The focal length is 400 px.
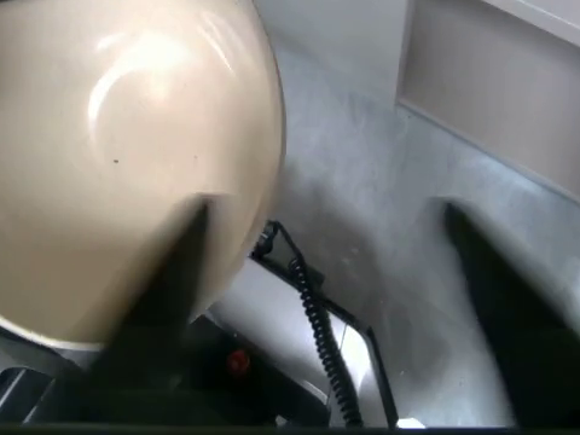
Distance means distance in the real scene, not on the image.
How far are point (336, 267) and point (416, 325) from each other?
16.9 centimetres

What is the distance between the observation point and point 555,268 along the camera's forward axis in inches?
24.66

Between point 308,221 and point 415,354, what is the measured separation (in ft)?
0.972

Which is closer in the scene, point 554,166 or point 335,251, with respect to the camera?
point 554,166

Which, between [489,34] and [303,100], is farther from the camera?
[303,100]

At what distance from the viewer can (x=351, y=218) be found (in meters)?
0.711

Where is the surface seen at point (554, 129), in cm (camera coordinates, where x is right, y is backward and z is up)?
(36.2, -52.6, 12.0)

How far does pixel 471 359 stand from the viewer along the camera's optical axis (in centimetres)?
64.8

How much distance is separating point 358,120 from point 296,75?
0.148m

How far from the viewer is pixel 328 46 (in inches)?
19.78

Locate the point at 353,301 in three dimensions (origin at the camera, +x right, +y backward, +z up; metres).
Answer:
(0.114, -0.702, -0.150)

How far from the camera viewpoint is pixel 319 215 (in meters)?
0.725

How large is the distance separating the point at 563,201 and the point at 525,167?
16.1cm

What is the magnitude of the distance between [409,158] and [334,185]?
0.461 feet

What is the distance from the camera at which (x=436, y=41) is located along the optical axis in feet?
1.860

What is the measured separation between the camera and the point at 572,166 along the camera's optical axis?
520 mm

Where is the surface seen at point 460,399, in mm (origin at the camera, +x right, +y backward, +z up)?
(287, -649, -305)

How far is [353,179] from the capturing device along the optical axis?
71.4cm

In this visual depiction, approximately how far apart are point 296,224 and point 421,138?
0.270 metres

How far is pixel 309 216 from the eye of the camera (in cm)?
72.9

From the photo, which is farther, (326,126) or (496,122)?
(326,126)
